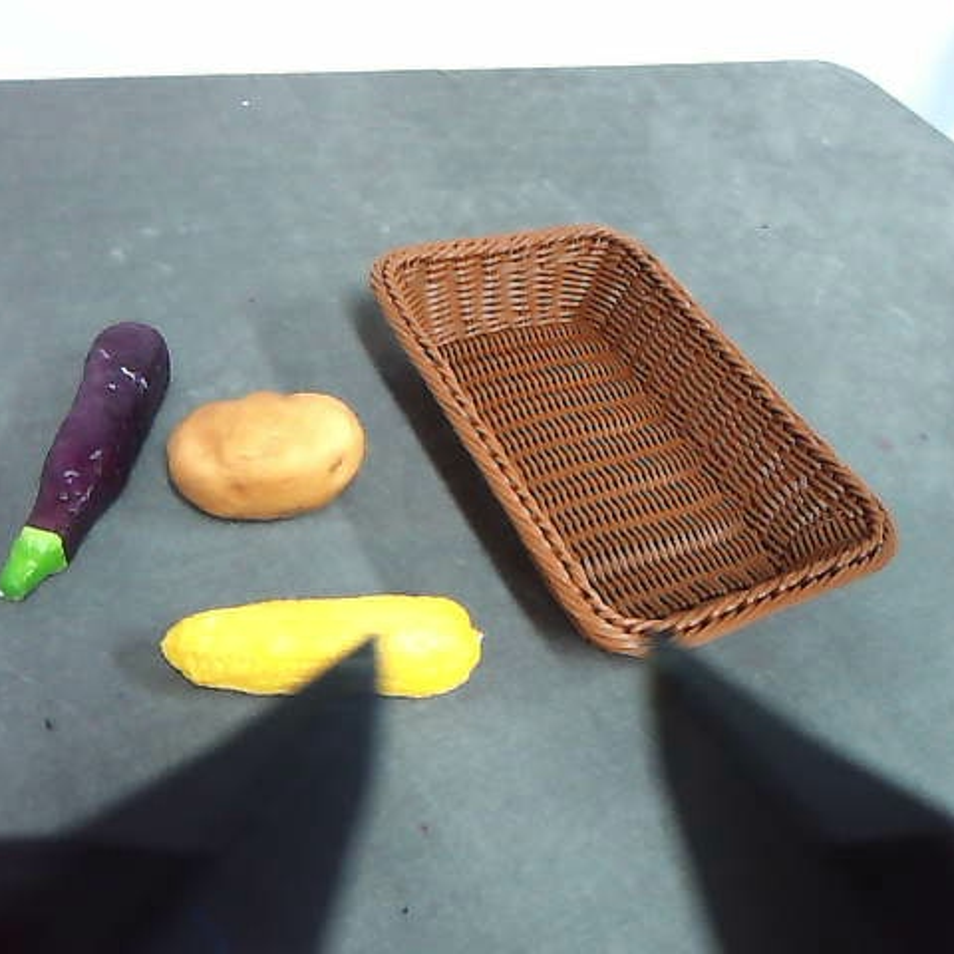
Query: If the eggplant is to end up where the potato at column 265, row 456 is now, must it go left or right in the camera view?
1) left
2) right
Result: 2
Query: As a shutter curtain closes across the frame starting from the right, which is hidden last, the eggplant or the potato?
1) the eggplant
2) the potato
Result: 1
